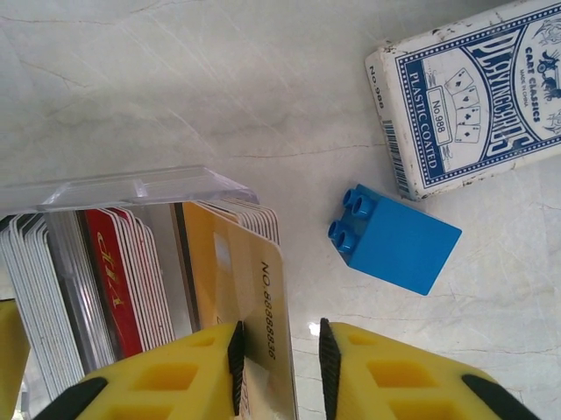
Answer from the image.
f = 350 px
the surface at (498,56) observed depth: 13.5 cm
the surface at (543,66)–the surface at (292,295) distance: 14.6 cm
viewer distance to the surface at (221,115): 15.2 cm
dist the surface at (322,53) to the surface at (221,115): 5.1 cm
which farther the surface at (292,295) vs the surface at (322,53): the surface at (292,295)
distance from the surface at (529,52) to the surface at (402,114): 5.5 cm
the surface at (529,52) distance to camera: 13.6 cm
